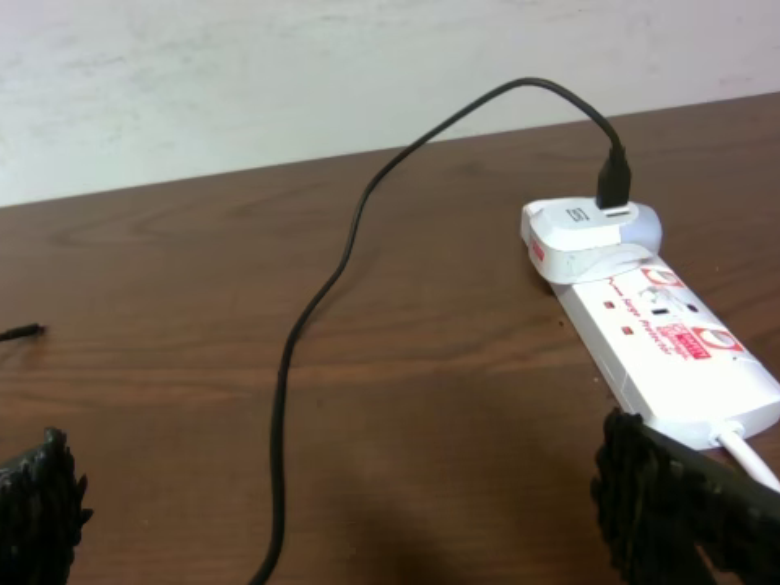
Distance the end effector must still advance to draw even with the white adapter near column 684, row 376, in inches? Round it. 5
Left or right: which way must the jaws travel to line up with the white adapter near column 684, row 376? right
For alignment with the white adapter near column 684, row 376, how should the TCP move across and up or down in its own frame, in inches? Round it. 7 right and 3 down
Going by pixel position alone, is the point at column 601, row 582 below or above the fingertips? below
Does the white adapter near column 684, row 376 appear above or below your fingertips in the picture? above
